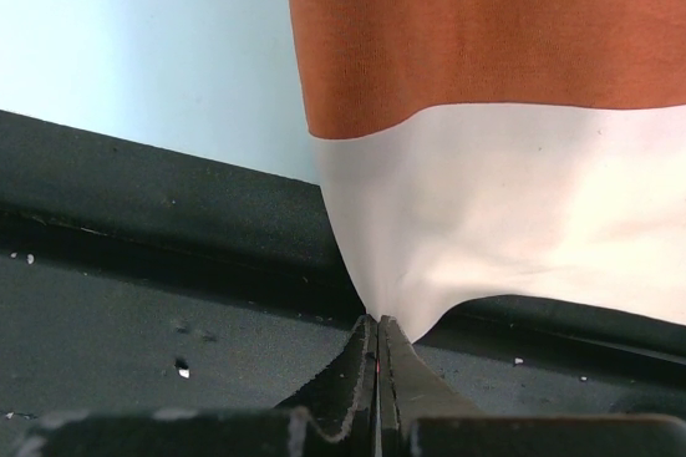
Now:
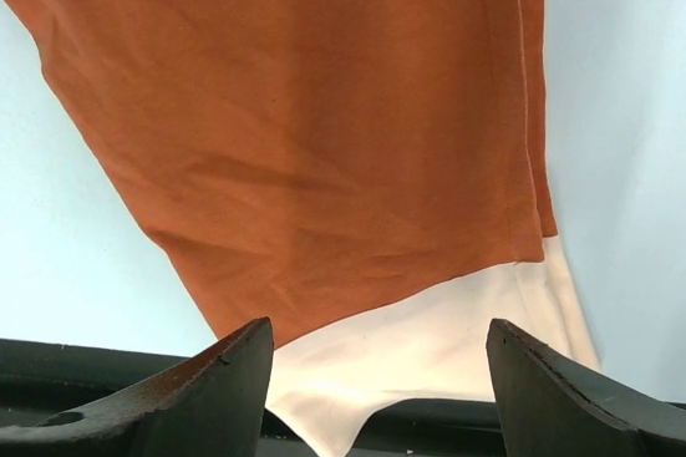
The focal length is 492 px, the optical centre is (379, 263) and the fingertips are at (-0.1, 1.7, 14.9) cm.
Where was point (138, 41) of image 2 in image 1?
out of view
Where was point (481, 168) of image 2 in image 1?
out of view
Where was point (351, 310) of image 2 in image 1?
[557, 97]
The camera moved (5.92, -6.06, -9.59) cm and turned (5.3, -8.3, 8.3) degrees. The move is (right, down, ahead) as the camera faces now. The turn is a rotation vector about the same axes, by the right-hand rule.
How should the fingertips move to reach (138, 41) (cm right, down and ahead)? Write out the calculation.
Same point in image 1: out of view, so can't triangulate
Depth ~ 16.9 cm
Right of the camera = (x - centre x) * depth / focal length = (138 - 379) * 16.9 / 492 = -8.3 cm
Down from the camera = (y - centre y) * depth / focal length = (41 - 263) * 16.9 / 492 = -7.6 cm
From the fingertips = (right, down, depth) - fingertips = (-8.3, -7.6, 16.9) - (-0.1, 1.7, 14.9) = (-8.2, -9.3, 2.0) cm
If I closed now, would that point be between the fingertips? no
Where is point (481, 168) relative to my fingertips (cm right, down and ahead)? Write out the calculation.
Same point in image 1: out of view, so can't triangulate
Depth ~ 17.8 cm
Right of the camera = (x - centre x) * depth / focal length = (481 - 379) * 17.8 / 492 = 3.7 cm
Down from the camera = (y - centre y) * depth / focal length = (168 - 263) * 17.8 / 492 = -3.4 cm
From the fingertips = (right, down, depth) - fingertips = (3.7, -3.4, 17.8) - (-0.1, 1.7, 14.9) = (3.8, -5.1, 2.9) cm
If I closed now, would that point be between the fingertips? no
